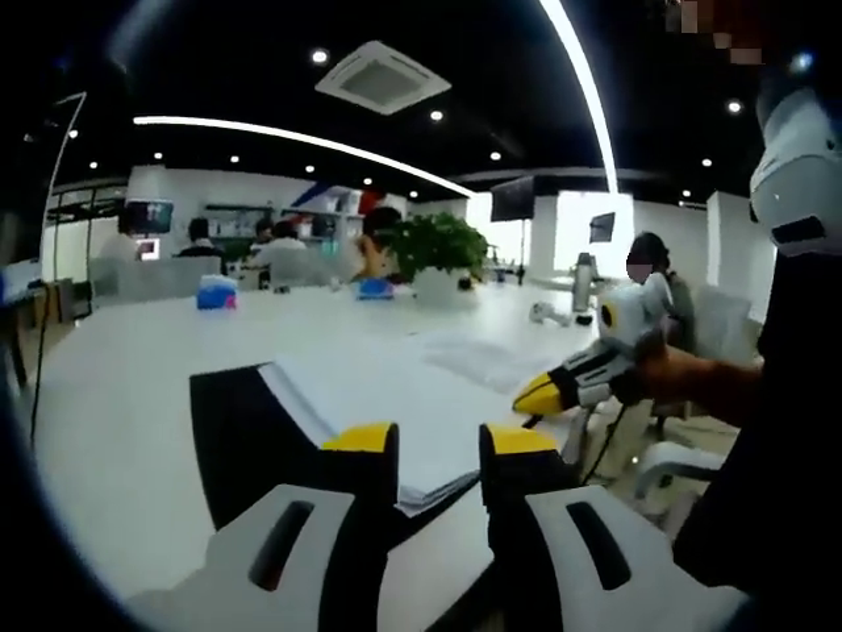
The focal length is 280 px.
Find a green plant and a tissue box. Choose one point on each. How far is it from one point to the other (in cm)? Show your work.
Green plant: pixel (440, 242), depth: about 82.2 cm
Tissue box: pixel (217, 290), depth: about 62.5 cm
Difference across the image: about 65.7 cm
Depth difference = 82.2 - 62.5 = 19.7 cm
Total distance = sqrt(difference across the image^2 + depth difference^2) = sqrt(65.7^2 + 19.7^2) = 68.6 cm
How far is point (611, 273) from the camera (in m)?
4.364
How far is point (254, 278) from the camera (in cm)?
239.1
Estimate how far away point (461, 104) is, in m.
2.811
